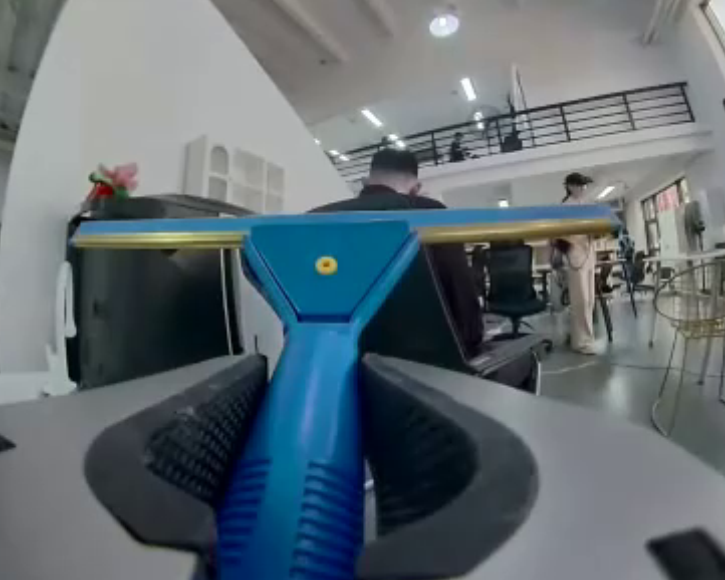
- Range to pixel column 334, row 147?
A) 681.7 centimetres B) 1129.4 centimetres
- A
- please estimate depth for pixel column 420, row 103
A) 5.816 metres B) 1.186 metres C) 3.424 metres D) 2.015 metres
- A
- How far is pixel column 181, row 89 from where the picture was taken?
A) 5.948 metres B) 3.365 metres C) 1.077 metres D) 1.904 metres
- D
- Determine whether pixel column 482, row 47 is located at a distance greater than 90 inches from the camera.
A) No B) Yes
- B
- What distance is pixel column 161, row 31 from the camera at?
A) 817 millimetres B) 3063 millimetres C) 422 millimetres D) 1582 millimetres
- D
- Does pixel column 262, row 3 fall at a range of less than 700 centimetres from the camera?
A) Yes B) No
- A
